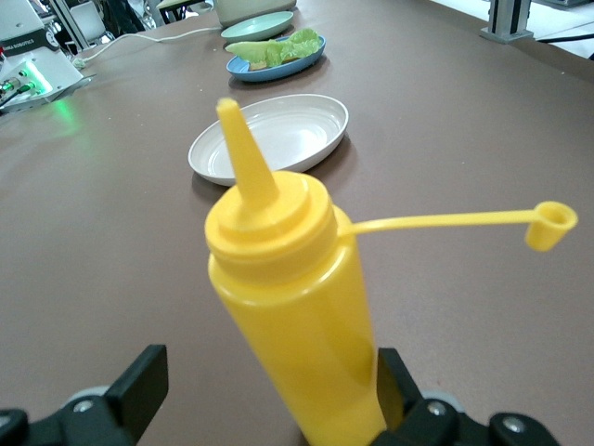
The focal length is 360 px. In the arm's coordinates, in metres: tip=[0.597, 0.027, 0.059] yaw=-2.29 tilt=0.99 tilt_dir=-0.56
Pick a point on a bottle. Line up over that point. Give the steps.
Bottle: at (293, 308)
Spot straight below the gripper: (307, 411)
Error right in the picture ≈ 0.026 m (measured parallel to the ground, though from here the point appears left of the landing spot)
Error up in the picture ≈ -0.028 m (measured parallel to the ground, though from here the point appears above the landing spot)
Picture right, in the arm's axes = (cos(yaw), sin(yaw)) = (cos(-2.29), sin(-2.29)) = (-0.659, -0.752)
Picture up, in the arm's axes = (-sin(yaw), cos(yaw)) = (0.752, -0.659)
Move = error right · picture right + error up · picture up = 0.026 · (-0.659, -0.752) + (-0.028) · (0.752, -0.659) = (-0.038, -0.001) m
New position = tip + move = (0.597, 0.027) + (-0.038, -0.001) = (0.559, 0.026) m
Length of the move = √((-0.038)² + (-0.001)²) = 0.038 m
Lined up to begin with (within 0.02 m)? 0.038 ≥ 0.02, so no
